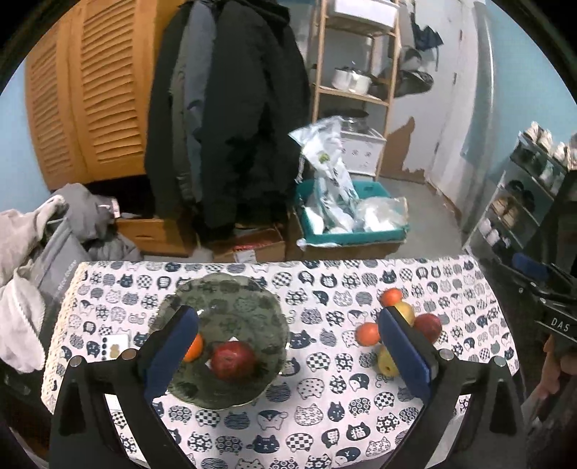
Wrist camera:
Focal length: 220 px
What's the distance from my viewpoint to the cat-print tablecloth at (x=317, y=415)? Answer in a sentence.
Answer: The camera is separated from the cat-print tablecloth at (x=317, y=415) by 10.0 inches.
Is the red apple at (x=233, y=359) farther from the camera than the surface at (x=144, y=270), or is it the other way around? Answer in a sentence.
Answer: Ranking the red apple at (x=233, y=359) and the surface at (x=144, y=270) by depth, the farther comes out as the surface at (x=144, y=270).
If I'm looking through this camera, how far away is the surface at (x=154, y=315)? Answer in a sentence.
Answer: Seen from the camera, the surface at (x=154, y=315) lies at a depth of 14.8 inches.
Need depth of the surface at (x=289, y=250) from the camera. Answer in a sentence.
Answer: Measured from the camera, the surface at (x=289, y=250) is 31.7 inches away.
